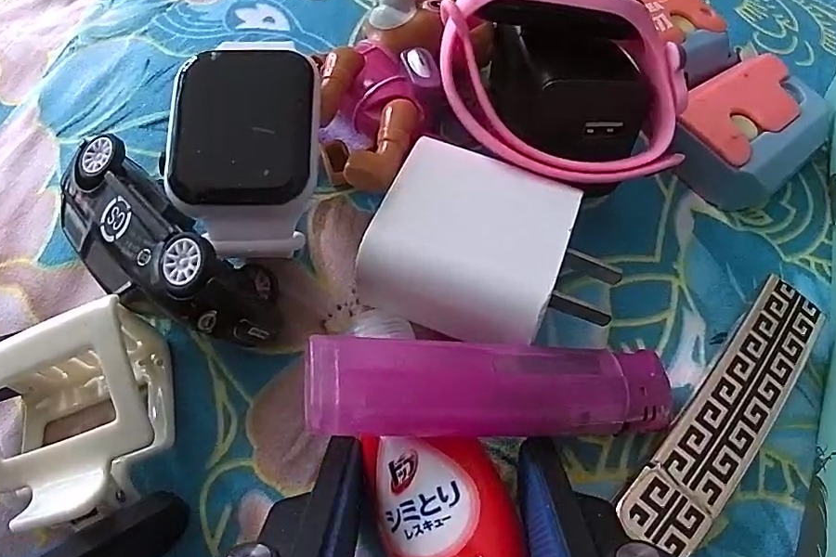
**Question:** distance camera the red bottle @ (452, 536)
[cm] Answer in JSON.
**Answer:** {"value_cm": 9.8}

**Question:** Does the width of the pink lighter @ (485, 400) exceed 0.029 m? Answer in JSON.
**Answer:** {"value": false}

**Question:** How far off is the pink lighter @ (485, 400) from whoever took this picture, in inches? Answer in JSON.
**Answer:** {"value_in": 4.2}

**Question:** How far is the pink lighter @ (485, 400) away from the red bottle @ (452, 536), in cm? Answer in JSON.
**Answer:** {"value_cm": 2.6}

